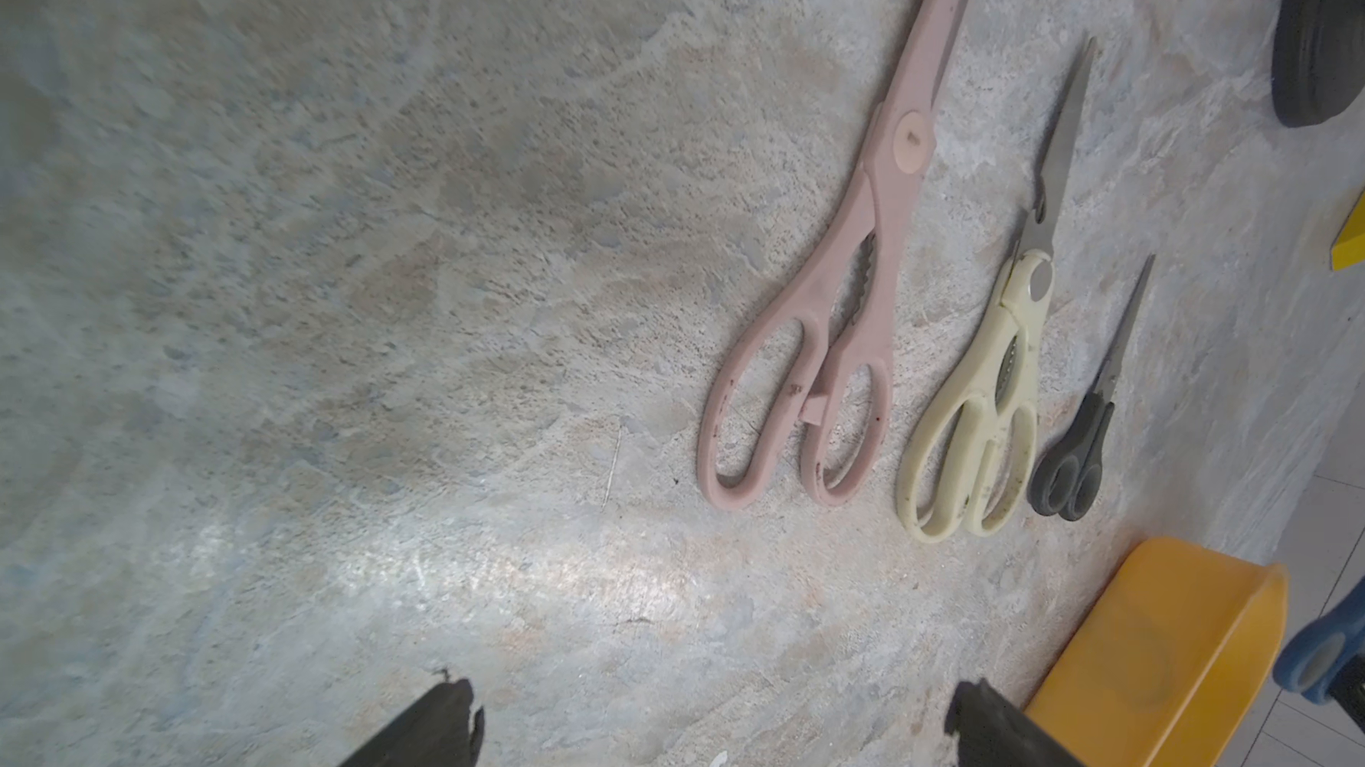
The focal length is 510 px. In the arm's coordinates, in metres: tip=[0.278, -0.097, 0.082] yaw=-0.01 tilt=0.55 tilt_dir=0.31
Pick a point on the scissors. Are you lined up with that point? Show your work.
Scissors: pixel (896, 151)
Going straight down, the gripper lands at: (597, 527)
Gap right in the picture ≈ 0.099 m
Gap up in the picture ≈ 0.101 m
Picture right, in the arm's axes = (cos(yaw), sin(yaw)) = (cos(-0.01), sin(-0.01)) = (1.000, -0.010)
Picture up, in the arm's axes = (-sin(yaw), cos(yaw)) = (0.010, 1.000)
Move = gap right × picture right + gap up × picture up = 0.099 × (1.000, -0.010) + 0.101 × (0.010, 1.000) = (0.100, 0.100) m
New position = tip + move = (0.278, -0.097) + (0.100, 0.100) = (0.378, 0.003) m
Distance to move = √(0.100² + 0.100²) = 0.141 m
Lined up (within 0.02 m)? 0.141 ≥ 0.02, so no
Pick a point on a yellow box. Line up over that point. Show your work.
Yellow box: pixel (1146, 693)
Going straight down, the gripper lands at: (597, 527)
Gap right in the picture ≈ 0.309 m
Gap up in the picture ≈ -0.169 m
Picture right, in the arm's axes = (cos(yaw), sin(yaw)) = (cos(-0.01), sin(-0.01)) = (1.000, -0.010)
Picture up, in the arm's axes = (-sin(yaw), cos(yaw)) = (0.010, 1.000)
Move = gap right × picture right + gap up × picture up = 0.309 × (1.000, -0.010) + (-0.169) × (0.010, 1.000) = (0.307, -0.172) m
New position = tip + move = (0.278, -0.097) + (0.307, -0.172) = (0.585, -0.269) m
Distance to move = √(0.307² + (-0.172)²) = 0.352 m
Lined up before the move (within 0.02 m)? 0.352 ≥ 0.02, so no
